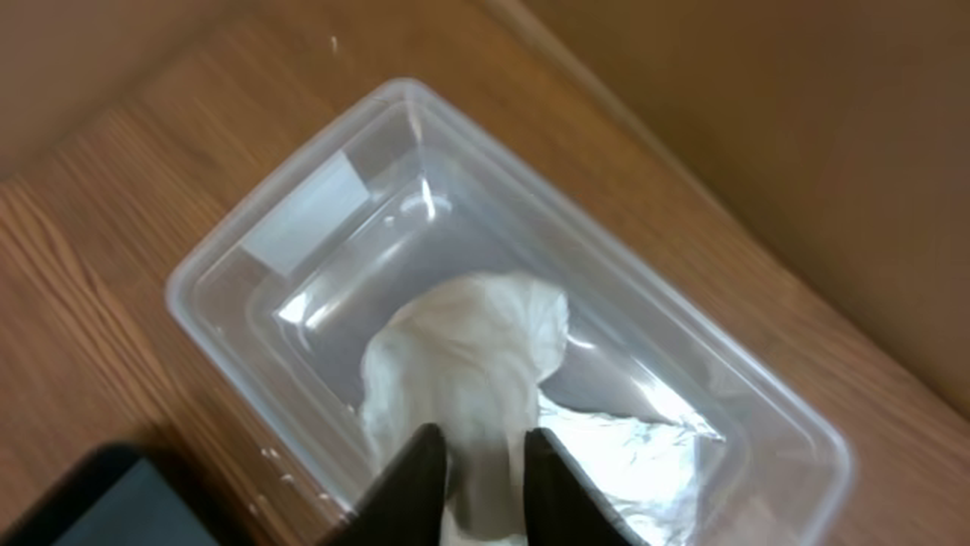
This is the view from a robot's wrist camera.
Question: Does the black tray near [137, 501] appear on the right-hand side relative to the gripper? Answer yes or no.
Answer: no

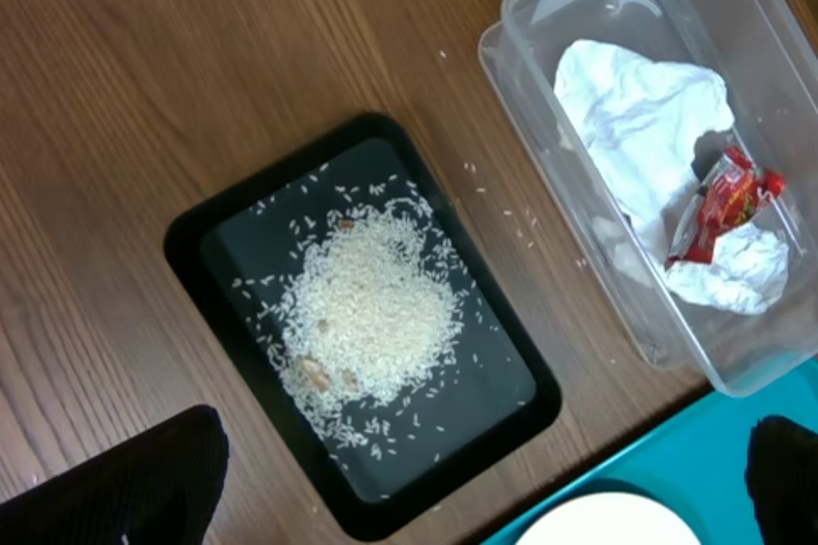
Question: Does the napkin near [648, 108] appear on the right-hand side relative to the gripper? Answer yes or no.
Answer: yes

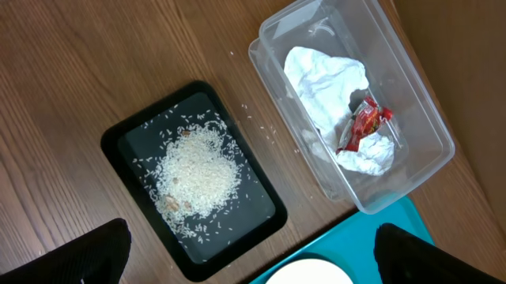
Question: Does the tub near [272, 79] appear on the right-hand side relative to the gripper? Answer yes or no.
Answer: yes

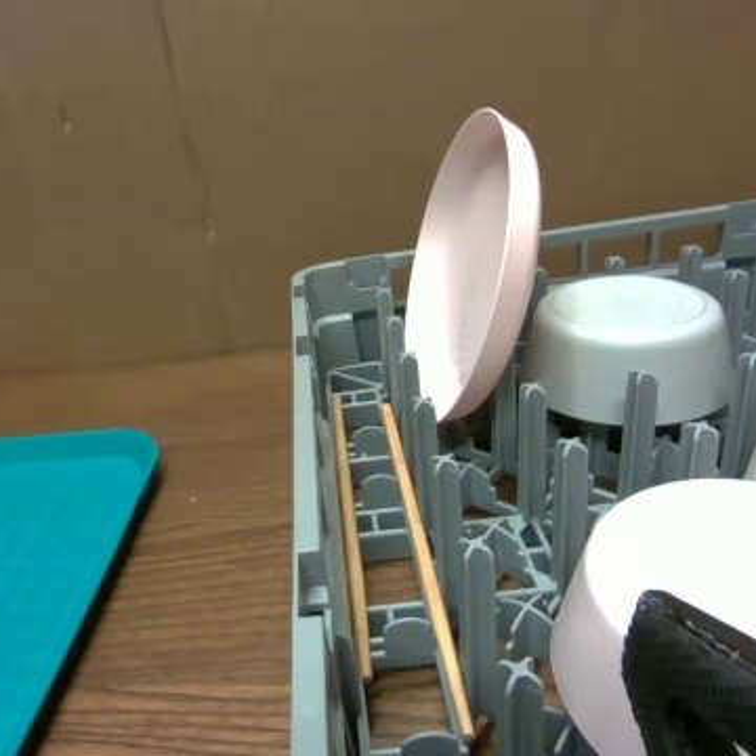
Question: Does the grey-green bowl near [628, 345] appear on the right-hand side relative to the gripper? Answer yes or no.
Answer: yes

